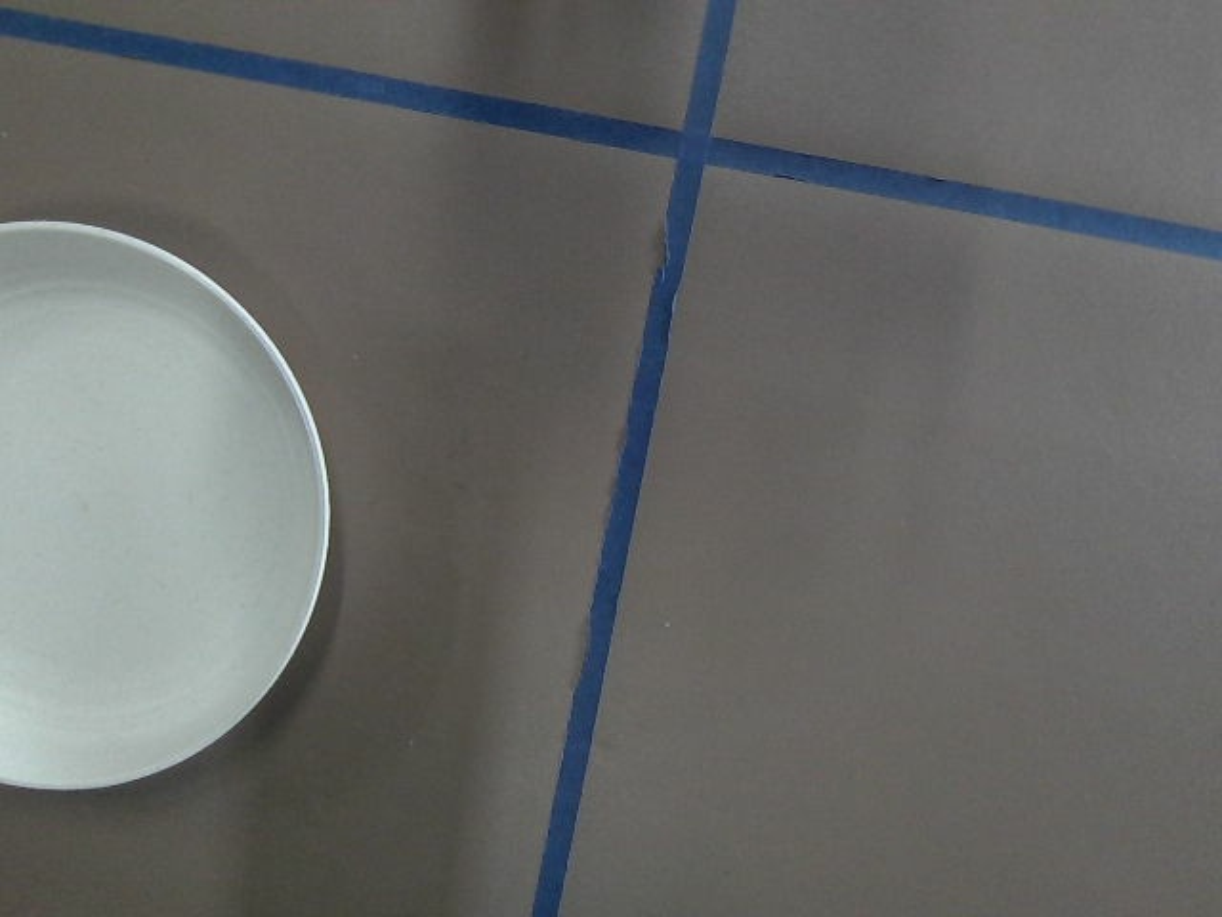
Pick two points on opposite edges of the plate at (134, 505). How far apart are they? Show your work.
Actual span ≈ 18.7 cm
Edge pixels: (166, 253), (166, 768)
Span in pixels = 768 − 253 = 515 px
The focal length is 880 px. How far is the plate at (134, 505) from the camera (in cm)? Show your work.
Depth = focal length × actual span ÷ span in pixels = 880 × 18.7 ÷ 515 = 32.0 cm
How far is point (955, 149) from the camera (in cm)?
31.5
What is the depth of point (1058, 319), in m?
0.32
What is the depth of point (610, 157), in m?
0.32
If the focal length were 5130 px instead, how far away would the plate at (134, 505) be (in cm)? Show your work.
Depth = focal length × actual span ÷ span in pixels = 5130 × 18.7 ÷ 515 = 186.3 cm
